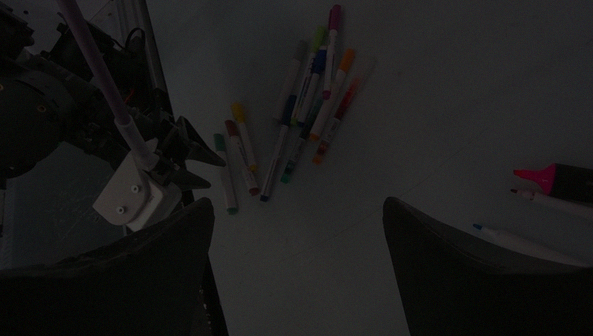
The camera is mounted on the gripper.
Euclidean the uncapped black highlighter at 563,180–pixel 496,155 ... 5.3 centimetres.
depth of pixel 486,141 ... 28.5 centimetres.
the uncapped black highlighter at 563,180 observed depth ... 23.9 centimetres.
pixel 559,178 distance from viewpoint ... 24.0 centimetres.
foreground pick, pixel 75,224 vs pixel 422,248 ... Pixel 422,248.
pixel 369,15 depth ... 38.0 centimetres.
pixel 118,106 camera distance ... 16.6 centimetres.
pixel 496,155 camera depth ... 27.8 centimetres.
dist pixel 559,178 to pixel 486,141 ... 6.5 centimetres.
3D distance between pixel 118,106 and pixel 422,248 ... 16.8 centimetres.
